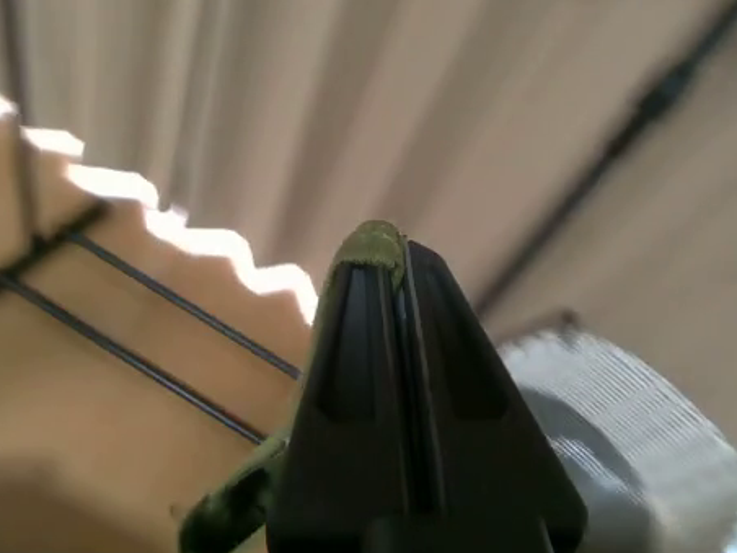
**Which has more distance from the camera: the spot at 253,155 or the spot at 533,145? Tell me briefly.**
The spot at 253,155, I'd say.

**I'd like the distance from the camera to the spot at 26,206. Tell me briefly.**
Depth: 100.7 centimetres.

**Depth check: is the spot at 599,284 in front of the spot at 132,478 from the camera's point of view? Answer yes or no.**
No

**What's the spatial distance between the spot at 662,415 and the spot at 26,206? Tell me briefly.**
Somewhere around 114.5 centimetres.

**How far off is the spot at 204,400 from whoever took this picture? Tell me briefly.**
Somewhere near 90.1 centimetres.

**Is the spot at 662,415 in excess of 130 centimetres from the lens? Answer yes or no.**
No

**How much distance lies between the spot at 599,284 and the spot at 253,155, point to point? Tell me briefly.**
Estimated: 64.8 centimetres.

**Q: distance between the spot at 132,478 and the spot at 533,145? Tell me briefly.**
Close to 77.2 centimetres.

